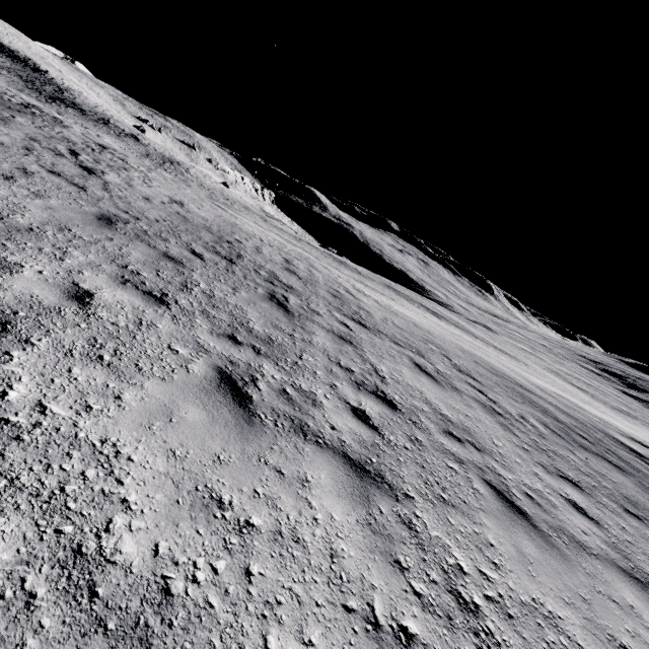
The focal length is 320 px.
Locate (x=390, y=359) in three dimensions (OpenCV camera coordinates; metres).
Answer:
(1.61, 0.85, 7.89)

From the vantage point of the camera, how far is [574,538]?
4465 millimetres

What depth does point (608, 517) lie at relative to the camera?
5.63 m

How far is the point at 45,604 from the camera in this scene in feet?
5.11

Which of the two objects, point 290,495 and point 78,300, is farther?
point 78,300

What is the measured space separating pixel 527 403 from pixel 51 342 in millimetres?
12161

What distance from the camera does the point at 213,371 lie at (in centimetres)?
401

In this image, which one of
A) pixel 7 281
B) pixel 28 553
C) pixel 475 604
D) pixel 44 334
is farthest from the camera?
pixel 7 281

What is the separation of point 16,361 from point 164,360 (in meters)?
1.26

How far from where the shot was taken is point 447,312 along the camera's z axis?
60.5 metres

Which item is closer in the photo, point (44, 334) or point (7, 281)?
point (44, 334)

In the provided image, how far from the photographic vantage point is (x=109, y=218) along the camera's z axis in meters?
7.29

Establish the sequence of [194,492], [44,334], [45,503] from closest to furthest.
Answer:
[45,503] < [194,492] < [44,334]

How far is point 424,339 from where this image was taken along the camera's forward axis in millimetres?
12273

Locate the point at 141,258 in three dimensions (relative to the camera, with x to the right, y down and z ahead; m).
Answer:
(-3.49, -1.27, 6.18)

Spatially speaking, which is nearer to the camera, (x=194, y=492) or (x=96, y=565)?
(x=96, y=565)

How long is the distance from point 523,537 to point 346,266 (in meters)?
49.8

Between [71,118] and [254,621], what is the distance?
6868 cm

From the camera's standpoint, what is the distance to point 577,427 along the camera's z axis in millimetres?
10727

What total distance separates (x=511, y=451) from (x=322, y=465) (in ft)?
15.5

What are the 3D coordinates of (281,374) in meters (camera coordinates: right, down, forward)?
(-0.63, 0.74, 4.77)

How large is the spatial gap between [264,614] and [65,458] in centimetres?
165

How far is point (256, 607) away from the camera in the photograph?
1.96m
